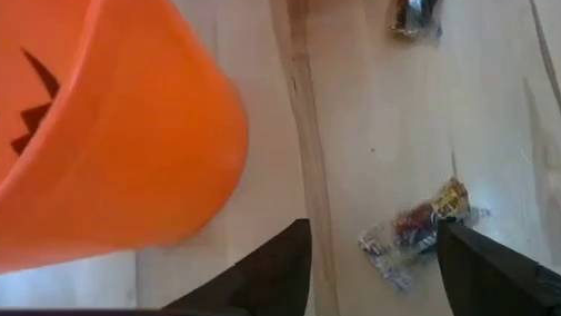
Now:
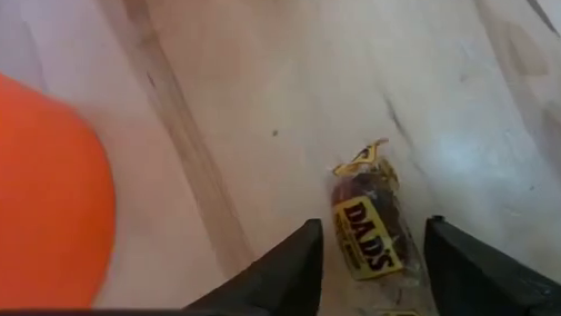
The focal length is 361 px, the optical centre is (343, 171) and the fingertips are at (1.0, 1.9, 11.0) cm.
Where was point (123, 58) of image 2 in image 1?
[279, 63]
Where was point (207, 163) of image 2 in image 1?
[318, 153]
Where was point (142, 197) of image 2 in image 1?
[265, 159]
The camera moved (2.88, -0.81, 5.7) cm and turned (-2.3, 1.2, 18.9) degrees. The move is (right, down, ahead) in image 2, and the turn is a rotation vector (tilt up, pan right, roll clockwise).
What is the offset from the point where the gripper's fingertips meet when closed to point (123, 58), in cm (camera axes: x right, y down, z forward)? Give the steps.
In image 1: (279, 63)
Lens distortion: small
Corrected for the turn = (279, 63) rotated by (2.3, -1.2, -18.9) degrees = (236, 75)
Shift in x = 236 − 123 = 113 px
Pixels from centre = 236 − 343 = -107 px
Depth = (focal length × move right − pixels from centre × move ahead) / shift = (361 × 2.88 − (-107) × 5.7) / 113 = (1039.68 − (-609.9)) / 113 = 1649.58 / 113 = 14.6 cm
Right of the camera = (x − centre x) × depth / focal length = (123 − 343) × 14.6 / 361 = -8.9 cm
Down from the camera = (y − centre y) × depth / focal length = (58 − 171) × 14.6 / 361 = -4.6 cm
From the fingertips = (right, down, depth) − fingertips = (-8.9, -4.6, 14.6) − (1.0, 1.9, 11.0) = (-9.9, -6.5, 3.6) cm
Would closing now pinch that exact spot? no
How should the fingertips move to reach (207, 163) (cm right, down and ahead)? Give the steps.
In image 1: (318, 153)
Lens distortion: small
Corrected for the turn = (318, 153) rotated by (2.3, -1.2, -18.9) degrees = (304, 149)
Shift in x = 304 − 207 = 97 px
Pixels from centre = 304 − 343 = -39 px
Depth = (focal length × move right − pixels from centre × move ahead) / shift = (361 × 2.88 − (-39) × 5.7) / 97 = (1039.68 − (-222.3)) / 97 = 1261.98 / 97 = 13.0 cm
Right of the camera = (x − centre x) × depth / focal length = (207 − 343) × 13.0 / 361 = -4.9 cm
Down from the camera = (y − centre y) × depth / focal length = (163 − 171) × 13.0 / 361 = -0.3 cm
From the fingertips = (right, down, depth) − fingertips = (-4.9, -0.3, 13.0) − (1.0, 1.9, 11.0) = (-5.9, -2.2, 2.0) cm
Would closing now pinch that exact spot? no
